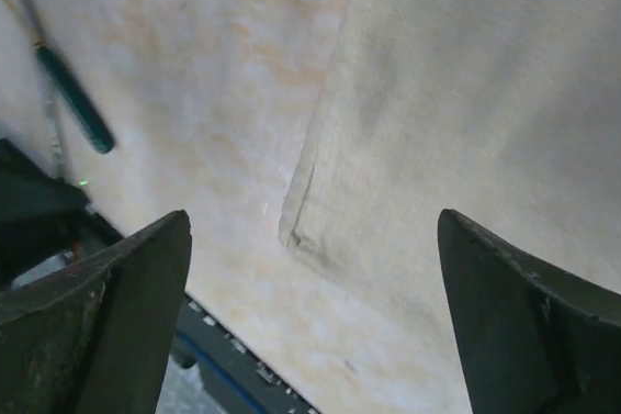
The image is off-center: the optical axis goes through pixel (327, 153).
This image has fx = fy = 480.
What is the vector from the point where the gripper's fingertips close together to the teal handle? Camera axes: x right, y down, z forward. Unit: cm. -> (-16.2, -4.2, 18.5)
